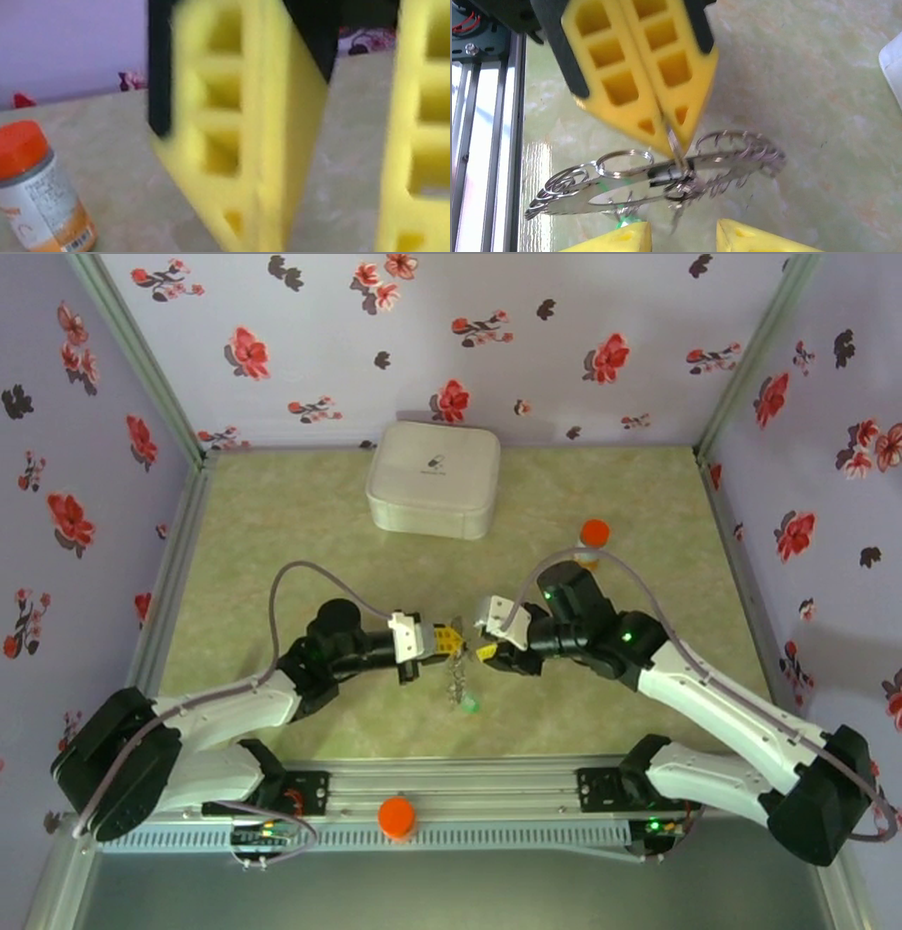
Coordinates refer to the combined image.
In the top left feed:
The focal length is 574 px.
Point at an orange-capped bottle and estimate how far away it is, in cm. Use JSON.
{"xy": [32, 196], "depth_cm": 40.7}
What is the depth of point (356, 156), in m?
0.479
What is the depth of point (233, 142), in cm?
11.9
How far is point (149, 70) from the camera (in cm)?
11.8
